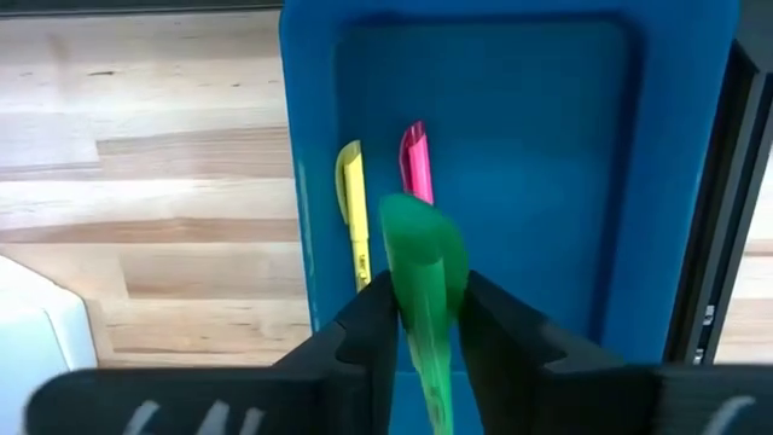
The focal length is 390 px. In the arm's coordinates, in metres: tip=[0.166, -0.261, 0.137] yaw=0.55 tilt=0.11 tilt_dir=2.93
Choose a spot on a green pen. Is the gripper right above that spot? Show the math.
Green pen: at (425, 290)
Where the gripper would land: (431, 284)
Gap right in the image ≈ -0.002 m
Gap up in the image ≈ 0.006 m
Image right, in the arm's axes = (cos(yaw), sin(yaw)) = (cos(0.55), sin(0.55)) = (0.853, 0.523)
Image up, in the arm's axes = (-sin(yaw), cos(yaw)) = (-0.523, 0.853)
Move = gap right × image right + gap up × image up = -0.002 × (0.853, 0.523) + 0.006 × (-0.523, 0.853) = (-0.005, 0.004) m
Target = tip + move = (0.166, -0.261) + (-0.005, 0.004) = (0.161, -0.257) m
Length of the move = √((-0.005)² + 0.004²) = 0.006 m
Lined up (within 0.02 m)? 0.006 < 0.02, so yes
